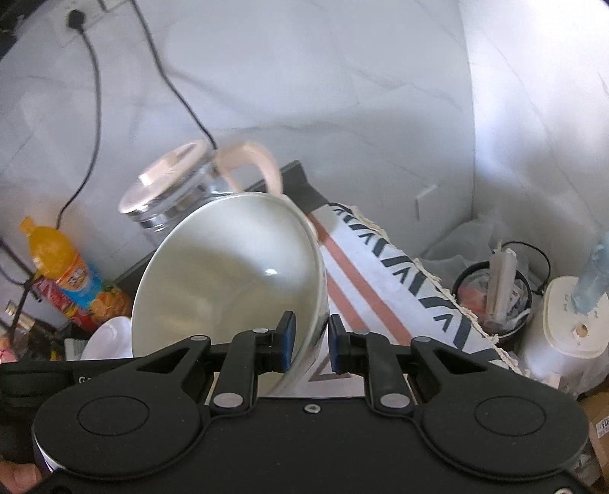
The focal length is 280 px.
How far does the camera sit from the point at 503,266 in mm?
584

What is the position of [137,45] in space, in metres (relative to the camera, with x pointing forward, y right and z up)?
(0.280, -0.264, 0.316)

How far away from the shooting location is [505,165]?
642mm

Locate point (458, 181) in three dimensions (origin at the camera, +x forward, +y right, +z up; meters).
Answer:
(0.759, 0.445, 0.221)

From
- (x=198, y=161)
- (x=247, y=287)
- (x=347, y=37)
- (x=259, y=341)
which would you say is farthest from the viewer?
(x=347, y=37)

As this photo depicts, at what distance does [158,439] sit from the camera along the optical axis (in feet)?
0.131

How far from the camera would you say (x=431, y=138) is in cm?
62.4

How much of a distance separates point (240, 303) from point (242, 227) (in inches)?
2.17

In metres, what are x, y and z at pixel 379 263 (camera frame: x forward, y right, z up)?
(0.349, 0.085, -0.012)

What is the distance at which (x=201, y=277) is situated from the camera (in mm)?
192

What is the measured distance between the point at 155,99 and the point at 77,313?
1.369 ft

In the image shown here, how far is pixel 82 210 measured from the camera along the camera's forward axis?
37.6 cm

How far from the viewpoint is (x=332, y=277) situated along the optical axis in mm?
362

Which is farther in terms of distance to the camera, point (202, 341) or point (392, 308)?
point (392, 308)

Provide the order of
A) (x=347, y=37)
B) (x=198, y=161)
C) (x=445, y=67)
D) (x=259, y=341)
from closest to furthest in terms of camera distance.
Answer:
(x=259, y=341)
(x=198, y=161)
(x=347, y=37)
(x=445, y=67)

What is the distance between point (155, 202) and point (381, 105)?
473 millimetres

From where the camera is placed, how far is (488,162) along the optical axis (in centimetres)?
69.7

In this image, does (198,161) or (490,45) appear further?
(490,45)

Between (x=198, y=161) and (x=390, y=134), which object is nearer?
(x=198, y=161)

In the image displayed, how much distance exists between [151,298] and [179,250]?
0.129ft

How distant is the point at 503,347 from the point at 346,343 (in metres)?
0.687

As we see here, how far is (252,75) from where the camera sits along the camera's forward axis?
392 mm

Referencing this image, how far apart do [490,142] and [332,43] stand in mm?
531
